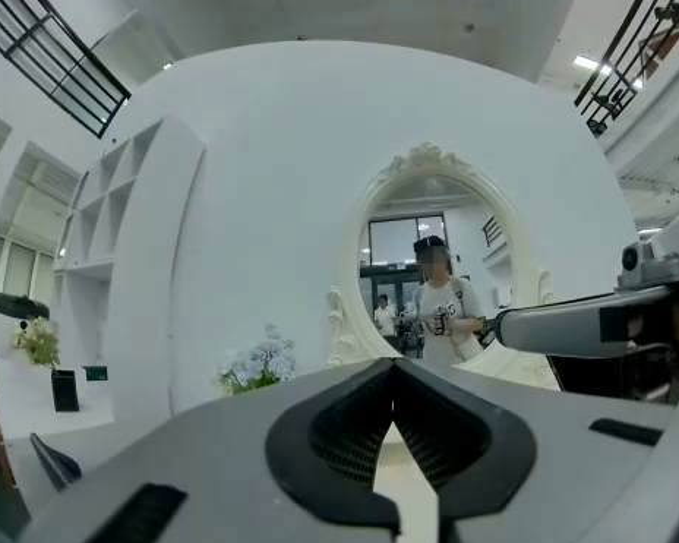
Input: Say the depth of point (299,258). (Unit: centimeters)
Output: Maybe 68.1 centimeters.
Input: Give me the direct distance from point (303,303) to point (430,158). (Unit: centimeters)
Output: 58.1 centimeters or so.
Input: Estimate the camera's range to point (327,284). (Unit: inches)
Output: Depth: 25.2 inches.
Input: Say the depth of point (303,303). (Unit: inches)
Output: 25.5 inches or so.
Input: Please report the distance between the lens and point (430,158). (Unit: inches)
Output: Close to 22.8 inches.
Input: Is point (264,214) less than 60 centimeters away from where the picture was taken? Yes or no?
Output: No.
